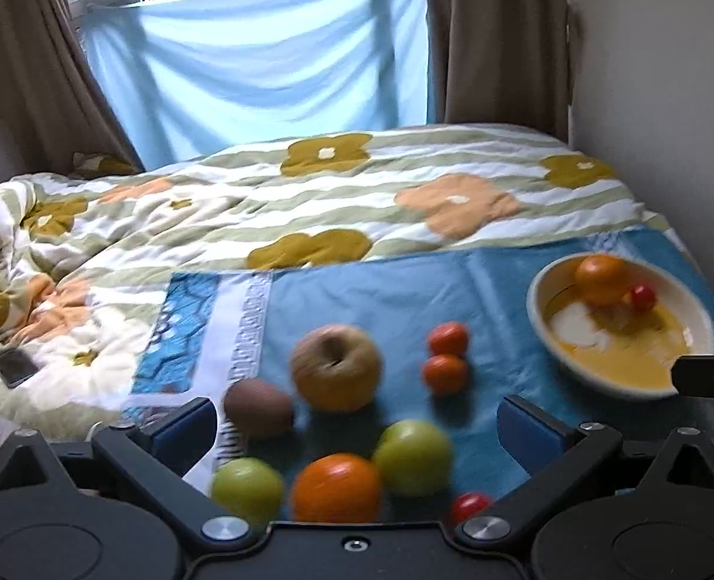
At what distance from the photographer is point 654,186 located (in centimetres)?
105.8

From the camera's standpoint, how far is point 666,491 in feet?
0.199

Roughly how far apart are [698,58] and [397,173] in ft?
2.896

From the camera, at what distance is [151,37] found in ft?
4.440

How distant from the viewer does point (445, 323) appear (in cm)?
39.1

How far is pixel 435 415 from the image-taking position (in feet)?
1.141

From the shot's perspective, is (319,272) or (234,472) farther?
(319,272)

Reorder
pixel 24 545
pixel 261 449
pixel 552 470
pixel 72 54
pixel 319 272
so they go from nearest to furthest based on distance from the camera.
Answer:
pixel 24 545
pixel 552 470
pixel 261 449
pixel 319 272
pixel 72 54

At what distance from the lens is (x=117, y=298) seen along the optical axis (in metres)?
0.864

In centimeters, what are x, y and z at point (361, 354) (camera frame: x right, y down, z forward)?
(0.3, 4.9, 33.5)

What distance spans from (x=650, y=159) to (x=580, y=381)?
3.545 ft

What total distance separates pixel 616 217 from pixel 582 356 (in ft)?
2.147

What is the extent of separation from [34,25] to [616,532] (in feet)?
6.255

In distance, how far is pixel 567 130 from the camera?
1.472m

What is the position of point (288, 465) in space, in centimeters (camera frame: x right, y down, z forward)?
(-5.3, 13.6, 32.2)

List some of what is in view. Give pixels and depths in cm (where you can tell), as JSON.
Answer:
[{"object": "flowered duvet", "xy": [305, 198], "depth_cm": 109.5}, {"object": "phone", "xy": [14, 367], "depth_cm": 69.3}, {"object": "yellowish apple", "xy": [336, 367], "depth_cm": 32.7}, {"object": "red tomato", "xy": [469, 507]}, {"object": "kiwi", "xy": [259, 406], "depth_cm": 33.1}]

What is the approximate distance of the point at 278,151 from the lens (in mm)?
1335

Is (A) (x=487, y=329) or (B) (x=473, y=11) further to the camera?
(B) (x=473, y=11)
